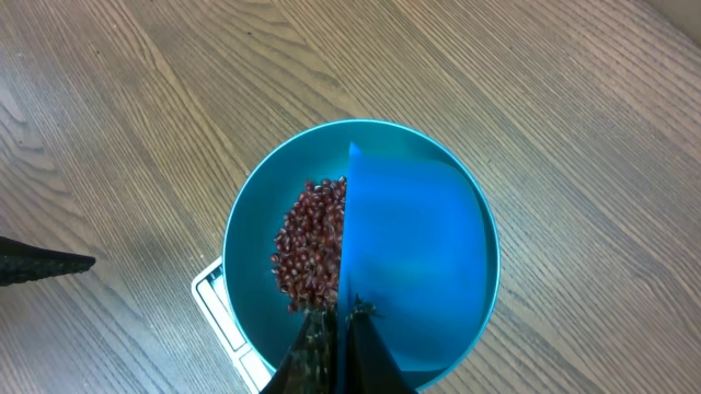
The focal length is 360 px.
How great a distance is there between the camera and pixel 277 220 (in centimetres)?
26.7

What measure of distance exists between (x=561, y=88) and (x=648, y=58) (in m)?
0.076

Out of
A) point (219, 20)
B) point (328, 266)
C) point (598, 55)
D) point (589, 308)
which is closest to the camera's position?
point (328, 266)

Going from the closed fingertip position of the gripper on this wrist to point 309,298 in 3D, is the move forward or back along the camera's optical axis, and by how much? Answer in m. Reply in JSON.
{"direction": "forward", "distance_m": 0.163}

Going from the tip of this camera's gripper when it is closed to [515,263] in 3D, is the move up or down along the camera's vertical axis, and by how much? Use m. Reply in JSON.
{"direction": "down", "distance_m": 0.021}

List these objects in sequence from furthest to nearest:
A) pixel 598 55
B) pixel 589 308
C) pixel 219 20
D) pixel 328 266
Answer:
pixel 219 20 → pixel 598 55 → pixel 589 308 → pixel 328 266

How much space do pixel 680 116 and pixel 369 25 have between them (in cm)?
27.9

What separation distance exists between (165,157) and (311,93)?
158 mm

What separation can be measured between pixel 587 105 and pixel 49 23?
564 mm

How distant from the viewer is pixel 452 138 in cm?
31.7

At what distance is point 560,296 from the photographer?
0.937 feet

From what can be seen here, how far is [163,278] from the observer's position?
334mm

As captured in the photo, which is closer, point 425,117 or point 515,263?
point 515,263

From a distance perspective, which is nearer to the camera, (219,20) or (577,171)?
(577,171)

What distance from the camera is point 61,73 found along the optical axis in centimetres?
38.6

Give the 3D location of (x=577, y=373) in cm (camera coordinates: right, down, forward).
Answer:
(18.0, 14.0, 27.6)

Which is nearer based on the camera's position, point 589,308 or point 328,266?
point 328,266

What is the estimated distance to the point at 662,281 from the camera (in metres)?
0.277

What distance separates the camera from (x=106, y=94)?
0.373 meters

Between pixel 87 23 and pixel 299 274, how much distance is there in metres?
0.378

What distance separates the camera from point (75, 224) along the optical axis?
35.8 cm

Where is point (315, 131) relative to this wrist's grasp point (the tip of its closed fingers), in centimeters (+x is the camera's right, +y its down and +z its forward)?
(-2.0, -7.5, 13.2)

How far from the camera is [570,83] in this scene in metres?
0.310

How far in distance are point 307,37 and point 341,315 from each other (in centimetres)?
32.6

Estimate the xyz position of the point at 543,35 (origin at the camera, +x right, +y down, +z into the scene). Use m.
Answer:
(0.178, -0.145, 0.320)

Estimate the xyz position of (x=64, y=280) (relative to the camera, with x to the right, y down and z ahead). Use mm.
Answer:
(-283, 85, 350)

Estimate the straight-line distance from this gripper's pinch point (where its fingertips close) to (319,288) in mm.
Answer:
167
